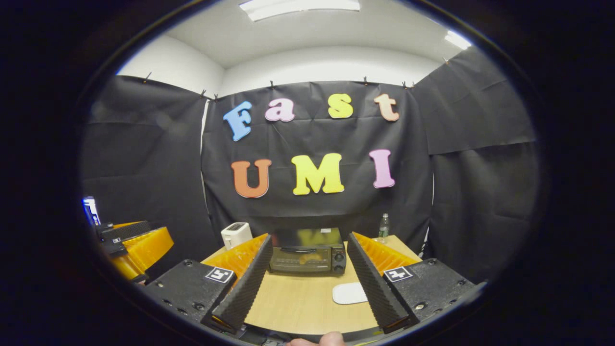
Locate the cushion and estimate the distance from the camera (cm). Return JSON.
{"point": null, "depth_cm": null}
need distance the spot at pixel (219, 161) to the spot at pixel (202, 137)
Answer in cm. Return JSON.
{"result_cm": 28.0}
Relative to the camera, is the white toaster farther off than the spot at pixel (377, 202)? Return JSON.
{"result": false}
Camera-to-spot at pixel (373, 90) range? Answer in cm. Return JSON.
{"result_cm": 102.9}
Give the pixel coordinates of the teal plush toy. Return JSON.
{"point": null}
